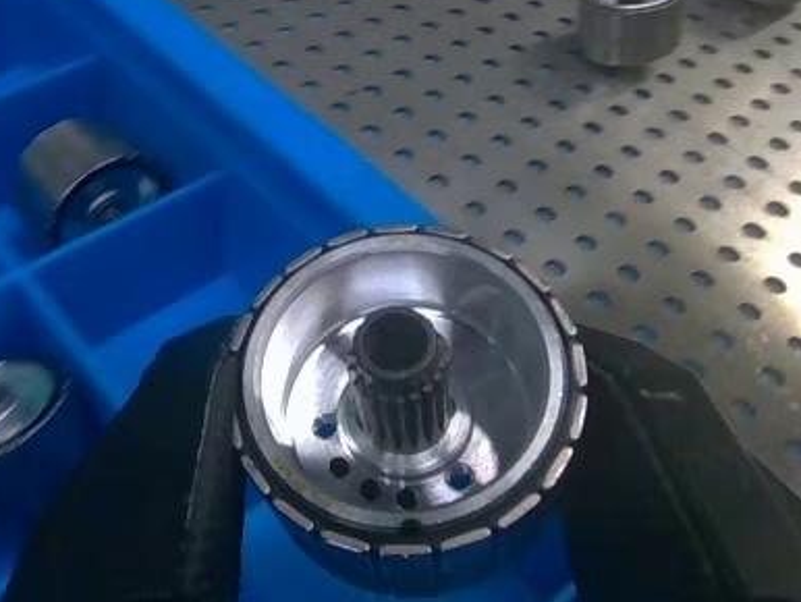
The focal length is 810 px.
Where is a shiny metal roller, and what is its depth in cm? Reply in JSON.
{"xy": [407, 405], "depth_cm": 7.8}
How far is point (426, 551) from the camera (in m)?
0.073
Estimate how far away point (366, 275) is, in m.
0.093
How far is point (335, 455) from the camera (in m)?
0.084
